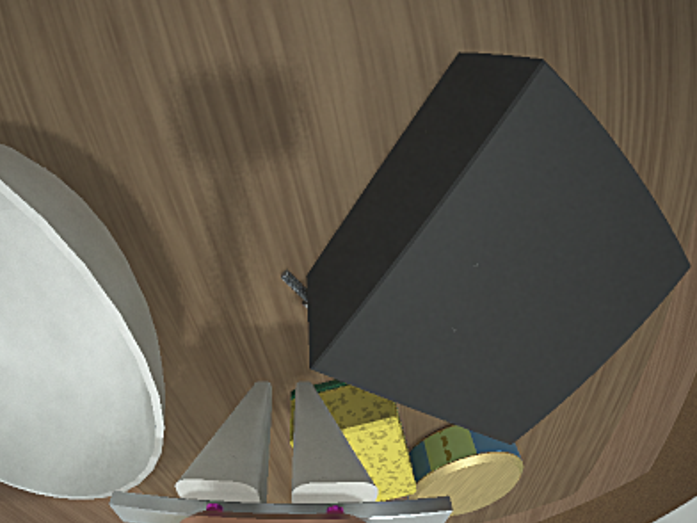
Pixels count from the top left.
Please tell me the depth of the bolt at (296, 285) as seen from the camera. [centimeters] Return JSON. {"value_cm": 17.7}
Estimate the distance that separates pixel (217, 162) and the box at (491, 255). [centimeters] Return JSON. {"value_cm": 10.7}
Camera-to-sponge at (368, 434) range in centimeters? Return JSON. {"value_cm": 18.5}
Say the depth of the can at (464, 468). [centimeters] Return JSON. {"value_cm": 21.9}
